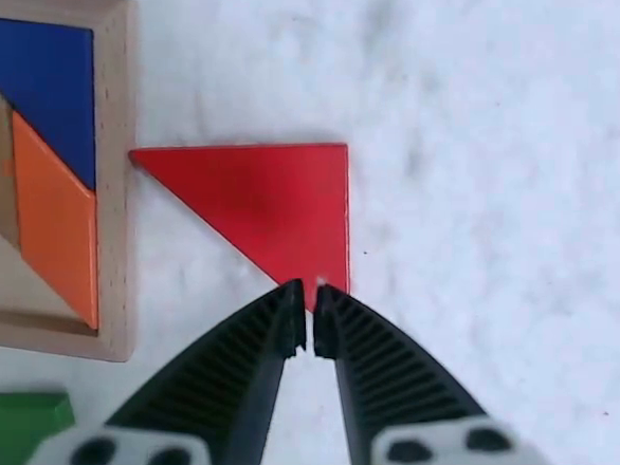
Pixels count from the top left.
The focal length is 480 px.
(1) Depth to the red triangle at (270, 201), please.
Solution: 0.153 m, roughly.
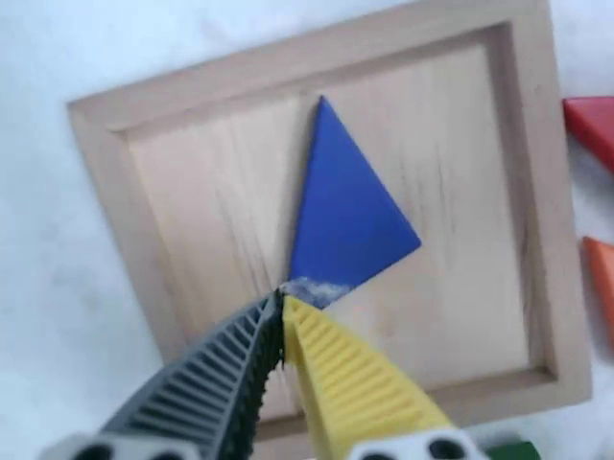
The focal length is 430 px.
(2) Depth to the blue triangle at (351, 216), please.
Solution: 0.122 m, roughly.
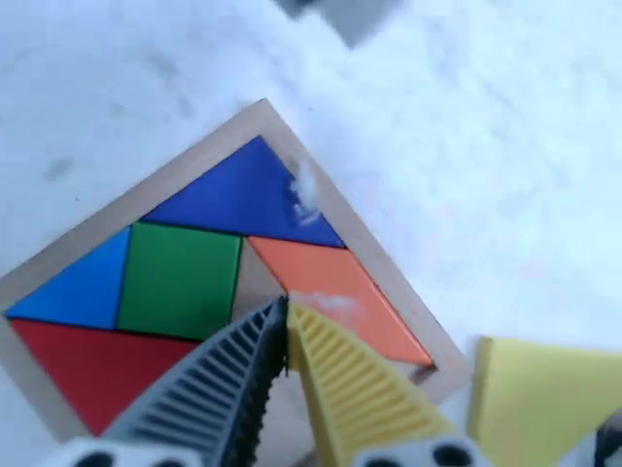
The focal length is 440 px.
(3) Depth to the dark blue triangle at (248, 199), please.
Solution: 0.151 m, roughly.
